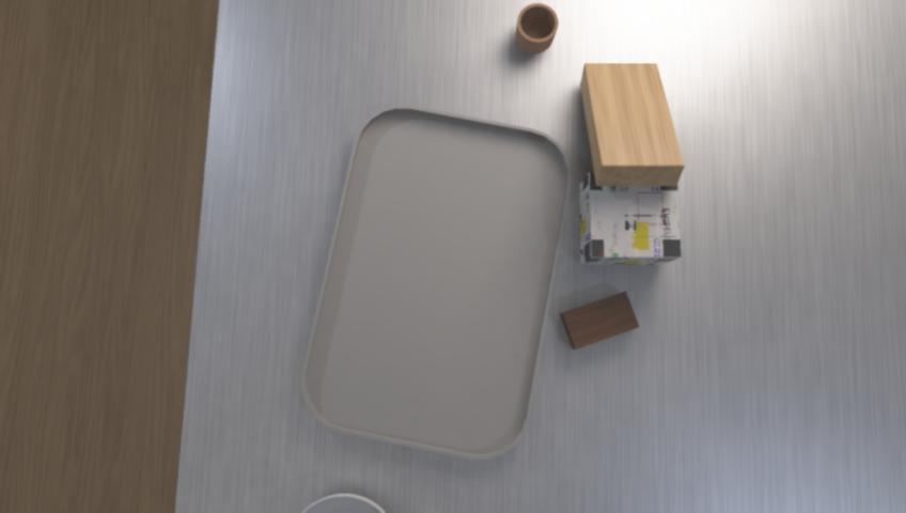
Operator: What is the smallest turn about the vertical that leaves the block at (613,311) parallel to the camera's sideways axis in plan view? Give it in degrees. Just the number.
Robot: 19
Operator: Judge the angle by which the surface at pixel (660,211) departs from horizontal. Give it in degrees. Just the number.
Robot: 0
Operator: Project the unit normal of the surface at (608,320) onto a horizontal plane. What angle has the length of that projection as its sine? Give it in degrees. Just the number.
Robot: 0
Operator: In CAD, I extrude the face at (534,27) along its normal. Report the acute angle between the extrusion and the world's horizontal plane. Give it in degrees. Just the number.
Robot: 90
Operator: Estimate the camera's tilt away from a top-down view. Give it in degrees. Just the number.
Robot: 8
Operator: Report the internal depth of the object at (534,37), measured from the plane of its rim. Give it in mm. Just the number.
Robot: 22
